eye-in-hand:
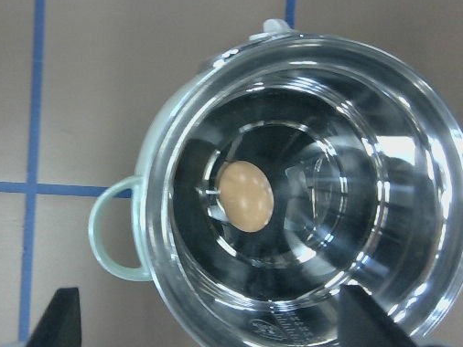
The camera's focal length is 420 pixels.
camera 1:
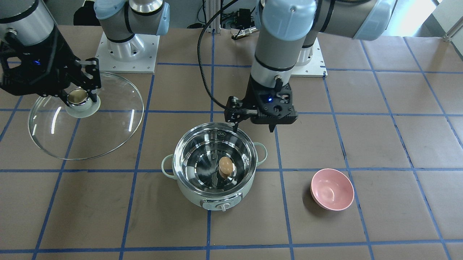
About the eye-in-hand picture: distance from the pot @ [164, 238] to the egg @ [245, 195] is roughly 0.09 meters
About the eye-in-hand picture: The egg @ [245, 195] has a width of 0.04 meters.
